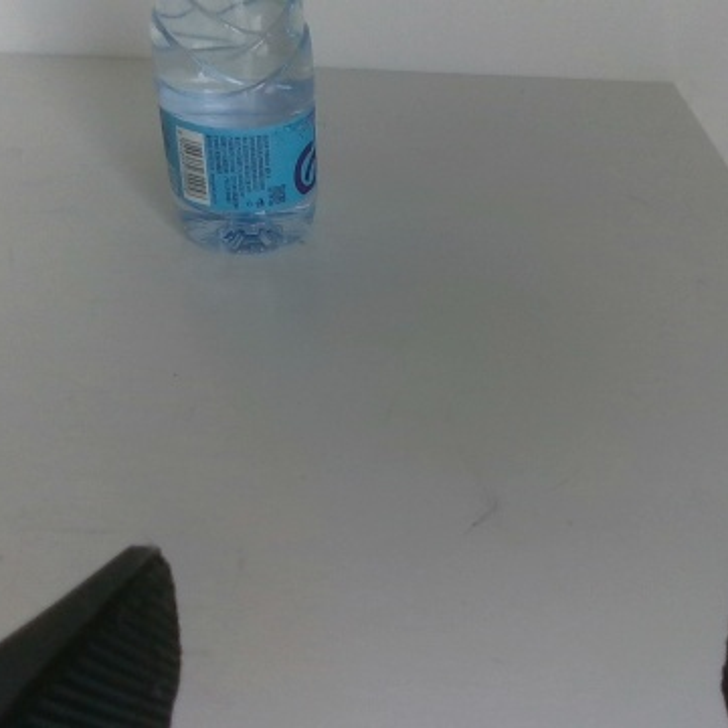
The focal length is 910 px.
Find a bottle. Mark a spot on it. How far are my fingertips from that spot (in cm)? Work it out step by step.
Where the fingertips would meet: pixel (453, 615), depth ≈ 11.9 cm
Bottle: pixel (233, 43), depth ≈ 36.5 cm
Ahead = object depth - fingertip depth = 36.5 - 11.9 = 24.6 cm
Right of the fingertips ≈ -7.3 cm
Down from the fingertips ≈ -16.2 cm
Straight-line distance = sqrt(ahead^2 + right^2 + down^2) = sqrt(24.6^2 + (-7.3)^2 + (-16.2)^2) = 30.3 cm
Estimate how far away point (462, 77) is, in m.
0.618
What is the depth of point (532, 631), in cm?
26.4
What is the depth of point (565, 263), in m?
0.433
